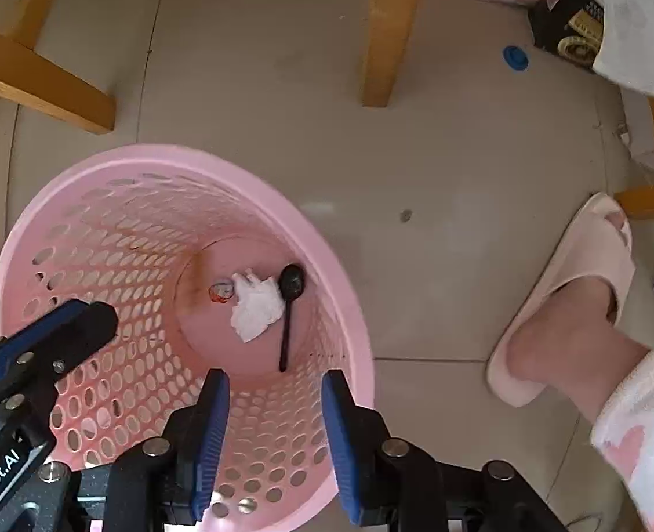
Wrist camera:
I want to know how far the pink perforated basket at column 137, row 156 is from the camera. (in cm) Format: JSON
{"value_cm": 14.7}

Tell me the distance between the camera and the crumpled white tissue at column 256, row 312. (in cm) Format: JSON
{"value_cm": 35.8}

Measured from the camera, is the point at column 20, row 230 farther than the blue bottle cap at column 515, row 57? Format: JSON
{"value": false}

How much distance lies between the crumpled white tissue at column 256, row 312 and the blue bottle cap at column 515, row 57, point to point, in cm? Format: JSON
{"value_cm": 43.8}

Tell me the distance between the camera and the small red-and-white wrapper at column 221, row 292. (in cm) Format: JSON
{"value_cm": 35.8}

